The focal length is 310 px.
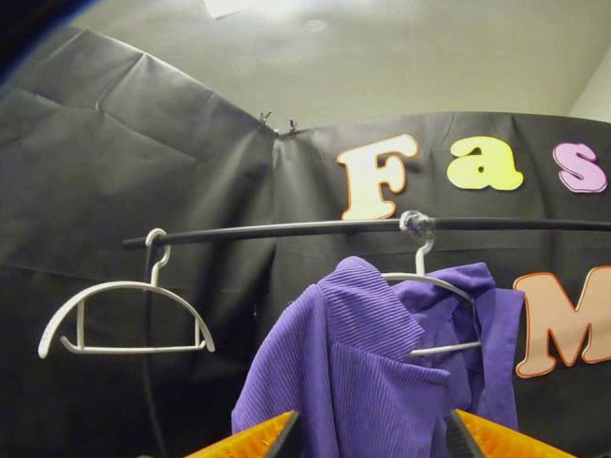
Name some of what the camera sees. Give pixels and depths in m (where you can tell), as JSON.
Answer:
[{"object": "black rail", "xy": [526, 225], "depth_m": 0.301}, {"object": "empty white hanger", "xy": [123, 313]}, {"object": "purple ribbed shirt", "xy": [358, 384], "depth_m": 0.184}]

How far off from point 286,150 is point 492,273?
0.827m

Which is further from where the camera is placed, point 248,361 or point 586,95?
point 586,95

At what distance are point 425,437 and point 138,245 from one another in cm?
43.9

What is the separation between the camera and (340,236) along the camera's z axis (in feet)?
2.653

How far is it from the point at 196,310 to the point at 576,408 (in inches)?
38.00

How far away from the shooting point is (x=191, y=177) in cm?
70.9

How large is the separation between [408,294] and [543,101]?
7.631 ft

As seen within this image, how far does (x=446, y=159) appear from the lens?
785 millimetres

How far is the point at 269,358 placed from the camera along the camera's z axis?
179 mm

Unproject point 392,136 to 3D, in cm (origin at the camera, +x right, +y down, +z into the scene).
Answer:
(26.3, -34.9, 90.7)

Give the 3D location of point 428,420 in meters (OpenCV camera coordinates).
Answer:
(0.090, 0.171, 0.176)

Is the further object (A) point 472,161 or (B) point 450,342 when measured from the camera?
(A) point 472,161

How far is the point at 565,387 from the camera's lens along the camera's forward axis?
40.3 centimetres

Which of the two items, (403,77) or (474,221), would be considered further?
(403,77)

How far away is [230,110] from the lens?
0.873 metres

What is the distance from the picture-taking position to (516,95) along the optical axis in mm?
1576

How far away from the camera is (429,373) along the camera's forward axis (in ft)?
0.642
